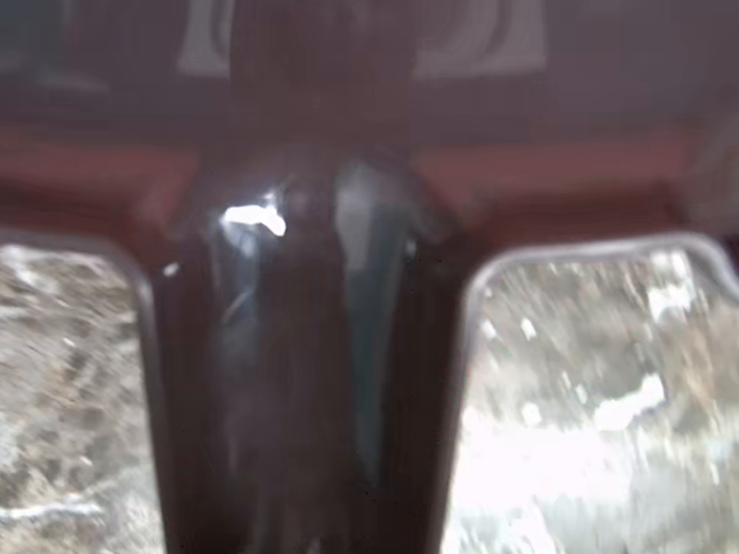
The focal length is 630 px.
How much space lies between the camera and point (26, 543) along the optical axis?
234mm

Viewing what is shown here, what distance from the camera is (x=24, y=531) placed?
0.765 ft

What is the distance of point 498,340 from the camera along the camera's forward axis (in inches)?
10.41

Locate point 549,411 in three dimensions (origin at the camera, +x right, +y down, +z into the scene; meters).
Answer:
(0.073, 0.054, 0.271)

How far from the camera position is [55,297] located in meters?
0.229

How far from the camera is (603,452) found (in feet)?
0.911

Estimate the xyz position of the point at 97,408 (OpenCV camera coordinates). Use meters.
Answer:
(-0.108, 0.049, 0.235)

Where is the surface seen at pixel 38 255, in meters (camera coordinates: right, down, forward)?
(-0.125, -0.007, 0.227)

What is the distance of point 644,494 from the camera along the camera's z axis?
283mm

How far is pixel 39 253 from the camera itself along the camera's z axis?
0.226 m

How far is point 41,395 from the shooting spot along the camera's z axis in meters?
0.231

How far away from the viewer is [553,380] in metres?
0.270
